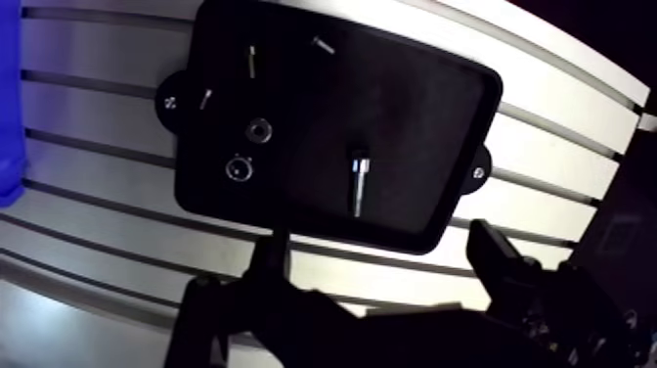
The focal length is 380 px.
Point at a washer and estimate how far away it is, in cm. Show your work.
Pixel: (260, 128)
Opposite edges: (248, 125), (271, 137)
Span in pixels = √((271 − 248)² + (137 − 125)²) = 26 px
Physical span ≈ 1.8 cm
Depth = focal length × physical span ÷ span in pixels = 380 × 1.8 ÷ 26 = 26.3 cm
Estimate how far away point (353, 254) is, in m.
0.308
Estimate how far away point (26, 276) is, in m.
0.315
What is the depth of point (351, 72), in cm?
22.8
